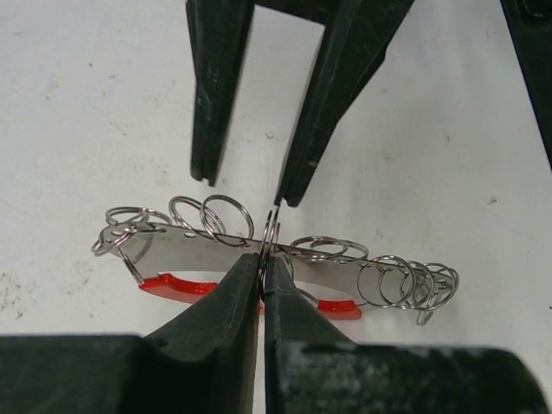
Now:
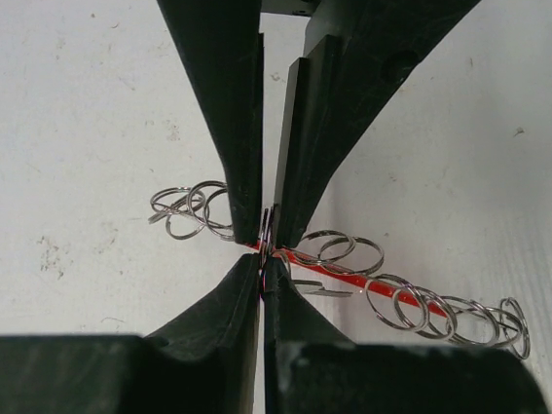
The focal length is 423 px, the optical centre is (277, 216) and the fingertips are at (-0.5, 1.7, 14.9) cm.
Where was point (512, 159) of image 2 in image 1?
[488, 224]
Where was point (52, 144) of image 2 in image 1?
[29, 179]
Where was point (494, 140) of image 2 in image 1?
[471, 207]
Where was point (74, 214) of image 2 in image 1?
[44, 252]
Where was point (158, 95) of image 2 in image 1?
[150, 142]
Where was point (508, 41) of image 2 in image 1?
[479, 124]
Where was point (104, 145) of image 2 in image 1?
[88, 184]
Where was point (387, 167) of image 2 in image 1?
[375, 224]
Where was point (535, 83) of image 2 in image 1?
[504, 161]
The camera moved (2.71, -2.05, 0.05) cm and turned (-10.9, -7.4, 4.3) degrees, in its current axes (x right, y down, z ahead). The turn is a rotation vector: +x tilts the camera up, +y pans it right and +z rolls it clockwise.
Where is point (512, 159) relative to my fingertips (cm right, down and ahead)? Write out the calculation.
Same point in image 1: (488, 224)
Lens distortion: small
With the camera's turn undone = (488, 224) rotated by (10.9, 7.4, -4.3) degrees = (563, 120)
Shift in x = 563 - 512 = 51 px
Pixels from centre = 563 - 277 = 286 px
Depth = (focal length * move right - pixels from centre * move ahead) / shift = (423 * 2.71 - 286 * 0.05) / 51 = (1146.33 - 14.3) / 51 = 1132.03 / 51 = 22.2 cm
Right of the camera ≈ 12.5 cm
Down from the camera ≈ -3.1 cm
Offset = (right, down, depth) - fingertips = (12.5, -3.1, 22.2) - (-0.5, 1.7, 14.9) = (13.0, -4.8, 7.3) cm
Between the fingers? no
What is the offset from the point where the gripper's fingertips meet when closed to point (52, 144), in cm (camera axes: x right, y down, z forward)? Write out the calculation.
Same point in image 1: (29, 179)
Lens distortion: small
With the camera's turn undone = (29, 179) rotated by (10.9, 7.4, -4.3) degrees = (87, 117)
Shift in x = 87 - 52 = 35 px
Pixels from centre = 87 - 277 = -190 px
Depth = (focal length * move right - pixels from centre * move ahead) / shift = (423 * 2.71 - (-190) * 0.05) / 35 = (1146.33 - (-9.5)) / 35 = 1155.83 / 35 = 33.0 cm
Right of the camera ≈ -17.8 cm
Down from the camera ≈ -5.7 cm
Offset = (right, down, depth) - fingertips = (-17.8, -5.7, 33.0) - (-0.5, 1.7, 14.9) = (-17.3, -7.4, 18.1) cm
Between the fingers? no
